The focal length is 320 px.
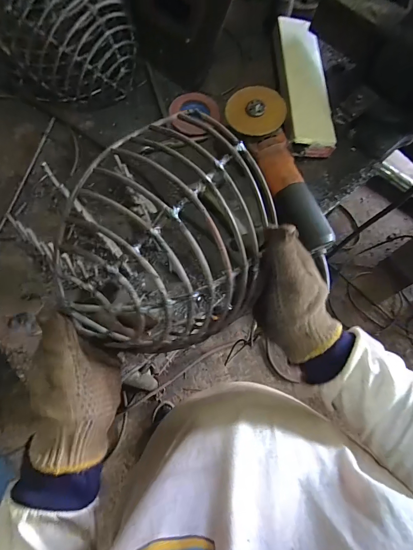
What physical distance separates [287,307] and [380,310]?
132.4cm

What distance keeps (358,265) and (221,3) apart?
1.235m

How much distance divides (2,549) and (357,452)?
1.092ft

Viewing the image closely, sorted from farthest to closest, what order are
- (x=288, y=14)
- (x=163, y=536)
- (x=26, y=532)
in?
1. (x=288, y=14)
2. (x=26, y=532)
3. (x=163, y=536)

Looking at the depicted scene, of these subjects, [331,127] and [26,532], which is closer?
[26,532]

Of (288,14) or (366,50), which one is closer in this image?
(366,50)

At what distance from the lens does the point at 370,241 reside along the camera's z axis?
1.495 meters

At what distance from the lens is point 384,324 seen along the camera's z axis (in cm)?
139.1

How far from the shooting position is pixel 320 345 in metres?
0.307

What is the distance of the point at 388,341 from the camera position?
138.7 cm

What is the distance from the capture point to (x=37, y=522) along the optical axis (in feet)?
0.826

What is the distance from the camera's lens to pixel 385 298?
4.766 ft

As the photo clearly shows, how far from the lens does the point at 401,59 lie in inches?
19.64

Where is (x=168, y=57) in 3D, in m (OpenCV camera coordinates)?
(-0.074, -0.421, 0.620)

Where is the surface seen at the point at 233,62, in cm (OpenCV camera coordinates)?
(5.6, -44.2, 66.4)

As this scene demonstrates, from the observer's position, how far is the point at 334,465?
271mm

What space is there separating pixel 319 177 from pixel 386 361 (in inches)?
14.38

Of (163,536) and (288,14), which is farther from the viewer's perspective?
(288,14)

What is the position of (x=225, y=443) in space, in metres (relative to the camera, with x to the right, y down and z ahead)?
(0.017, 0.151, 0.286)

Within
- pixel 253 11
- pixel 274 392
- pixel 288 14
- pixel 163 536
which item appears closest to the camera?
pixel 163 536

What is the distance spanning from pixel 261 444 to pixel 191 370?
104.4 cm

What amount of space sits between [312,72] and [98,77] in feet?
1.255

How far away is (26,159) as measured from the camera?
56.3 centimetres
